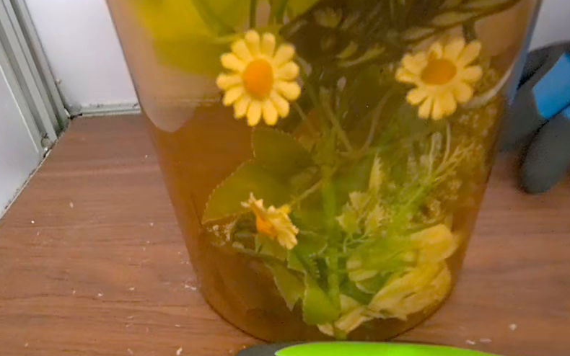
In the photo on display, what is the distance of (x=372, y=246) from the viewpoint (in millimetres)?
197

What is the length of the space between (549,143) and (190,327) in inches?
8.44

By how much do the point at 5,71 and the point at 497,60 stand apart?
41.1cm

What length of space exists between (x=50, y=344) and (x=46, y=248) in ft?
0.266

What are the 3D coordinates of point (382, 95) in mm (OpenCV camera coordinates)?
(28, -22, 161)

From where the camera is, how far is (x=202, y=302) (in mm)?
253

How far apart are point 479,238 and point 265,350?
136 mm

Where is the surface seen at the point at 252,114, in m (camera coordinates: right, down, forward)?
(-0.012, -0.018, 0.161)

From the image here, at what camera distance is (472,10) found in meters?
0.156

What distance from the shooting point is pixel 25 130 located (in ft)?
1.472

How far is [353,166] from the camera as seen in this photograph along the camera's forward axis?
17.3cm

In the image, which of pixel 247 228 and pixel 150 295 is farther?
pixel 150 295

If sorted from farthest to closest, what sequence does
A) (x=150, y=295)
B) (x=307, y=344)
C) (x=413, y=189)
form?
(x=150, y=295), (x=307, y=344), (x=413, y=189)

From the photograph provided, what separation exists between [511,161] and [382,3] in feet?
0.697

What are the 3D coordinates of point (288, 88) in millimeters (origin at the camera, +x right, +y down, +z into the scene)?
(0, -24, 155)

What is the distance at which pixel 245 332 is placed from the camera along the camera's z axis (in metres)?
0.235

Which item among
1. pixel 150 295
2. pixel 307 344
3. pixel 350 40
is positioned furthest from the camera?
pixel 150 295

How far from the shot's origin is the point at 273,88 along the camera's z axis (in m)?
0.155

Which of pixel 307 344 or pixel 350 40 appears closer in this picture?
pixel 350 40

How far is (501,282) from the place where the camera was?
0.827 feet

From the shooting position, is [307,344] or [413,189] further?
[307,344]

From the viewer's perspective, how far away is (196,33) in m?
0.150
